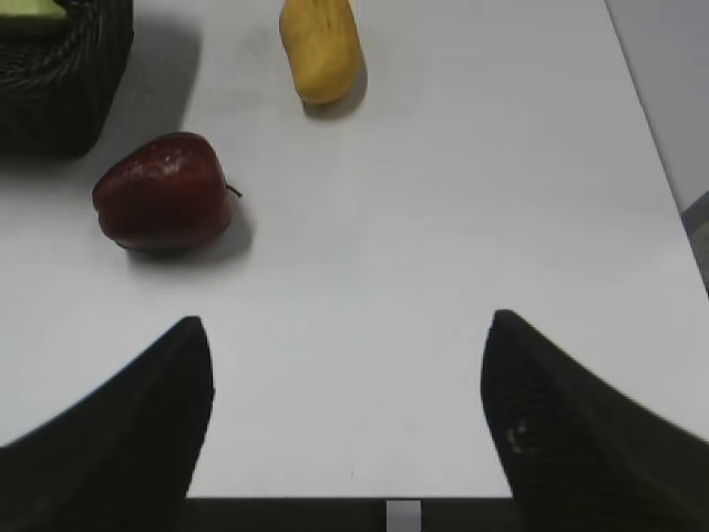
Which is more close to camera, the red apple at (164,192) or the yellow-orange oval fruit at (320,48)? The red apple.
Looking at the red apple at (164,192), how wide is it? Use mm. Approximately 78 mm.
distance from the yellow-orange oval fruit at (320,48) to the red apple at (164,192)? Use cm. Approximately 16.1 cm.
